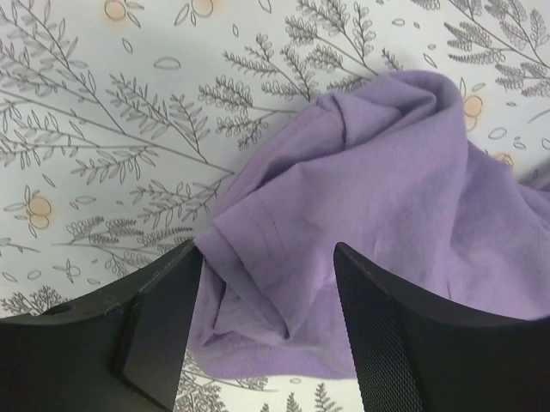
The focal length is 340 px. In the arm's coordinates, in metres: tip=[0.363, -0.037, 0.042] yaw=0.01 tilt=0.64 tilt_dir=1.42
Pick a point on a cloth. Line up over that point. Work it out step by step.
Cloth: pixel (375, 171)
Where the gripper would land: (264, 246)
Gap right in the image ≈ 0.046 m
Gap up in the image ≈ 0.035 m
Image right, in the arm's axes = (cos(yaw), sin(yaw)) = (cos(0.01), sin(0.01)) = (1.000, 0.010)
Image up, in the arm's axes = (-sin(yaw), cos(yaw)) = (-0.010, 1.000)
Move = gap right * image right + gap up * image up = 0.046 * (1.000, 0.010) + 0.035 * (-0.010, 1.000) = (0.046, 0.035) m
Target = tip + move = (0.363, -0.037) + (0.046, 0.035) = (0.409, -0.002) m
Length of the move = sqrt(0.046^2 + 0.035^2) = 0.058 m
Lined up before moving (within 0.02 m)? 0.058 >= 0.02, so no
